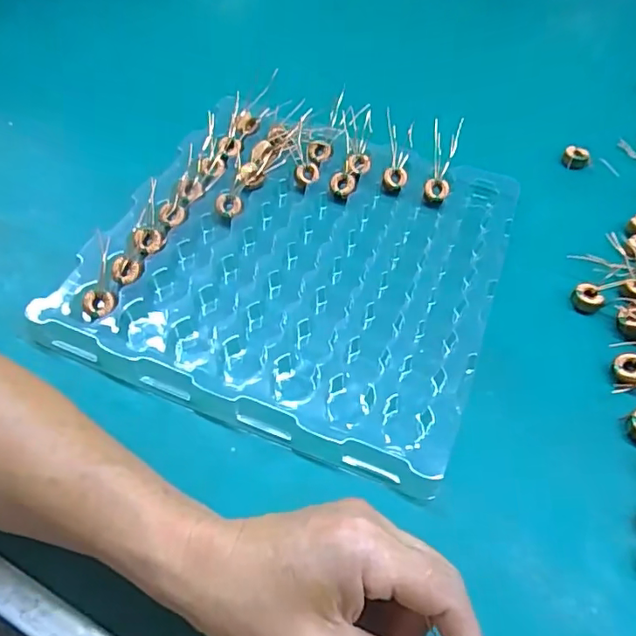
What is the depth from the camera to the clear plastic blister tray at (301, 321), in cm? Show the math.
Opposite edges: (27, 305), (447, 467)
Real size across the line of sight ~ 34.6 cm
Apparent size = sqrt((447 - 27)**2 + (467 - 305)**2) = 450 px
Focal length ~ 520 px
Depth = focal length * real size / apparent size = 520 * 34.6 / 450 = 40.0 cm
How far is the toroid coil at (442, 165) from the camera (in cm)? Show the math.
Opposite edges: (438, 120), (425, 202)
Real size across the line of sight ~ 7.2 cm
Apparent size = sqrt((438 - 425)**2 + (202 - 120)**2) = 83 px
Depth = focal length * real size / apparent size = 520 * 7.2 / 83 = 45.1 cm
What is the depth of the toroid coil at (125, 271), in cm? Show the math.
Opposite edges: (110, 269), (144, 269)
Real size across the line of sight ~ 2.4 cm
Apparent size = 144 - 110 = 34 px
Depth = focal length * real size / apparent size = 520 * 2.4 / 34 = 36.7 cm
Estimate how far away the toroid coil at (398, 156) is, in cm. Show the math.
Opposite edges: (390, 111), (385, 190)
Real size across the line of sight ~ 7.0 cm
Apparent size = sqrt((390 - 385)**2 + (190 - 111)**2) = 79 px
Depth = focal length * real size / apparent size = 520 * 7.0 / 79 = 46.1 cm
